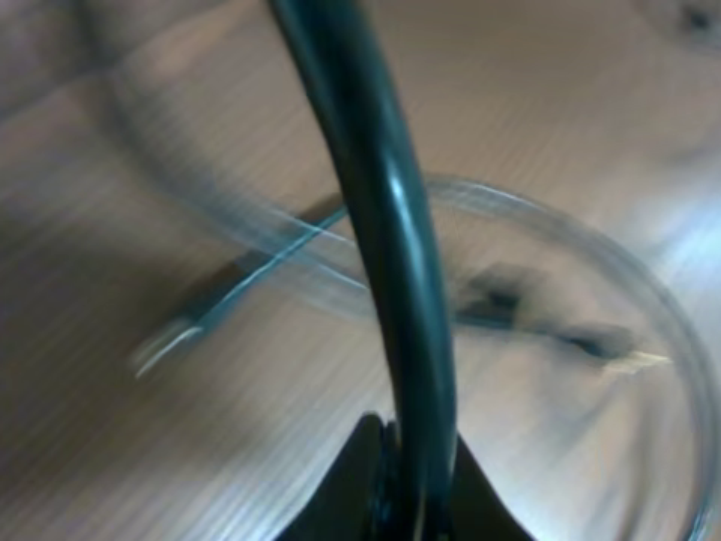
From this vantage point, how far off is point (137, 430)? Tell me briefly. Somewhere near 16.2 cm.
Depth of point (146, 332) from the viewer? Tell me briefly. That's 17.1 cm.
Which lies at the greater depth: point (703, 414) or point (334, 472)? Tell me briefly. Point (703, 414) is more distant.
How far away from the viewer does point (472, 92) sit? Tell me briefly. It's roughly 24.0 cm from the lens.
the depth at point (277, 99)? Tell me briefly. 20.8 cm.
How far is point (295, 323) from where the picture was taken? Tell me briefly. Looks like 18.5 cm.
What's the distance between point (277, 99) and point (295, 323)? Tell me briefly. approx 9.5 cm
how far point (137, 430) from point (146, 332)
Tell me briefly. Just about 3.1 cm.
